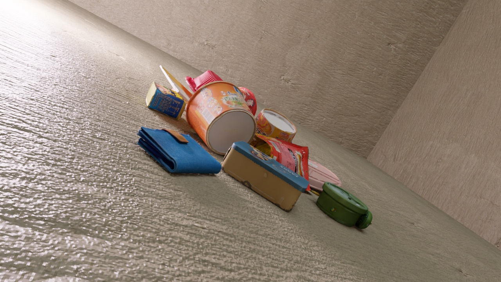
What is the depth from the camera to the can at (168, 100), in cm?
90.7
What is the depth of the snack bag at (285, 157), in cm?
87.6
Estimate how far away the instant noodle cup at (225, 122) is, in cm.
82.3
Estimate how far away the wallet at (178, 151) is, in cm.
62.4
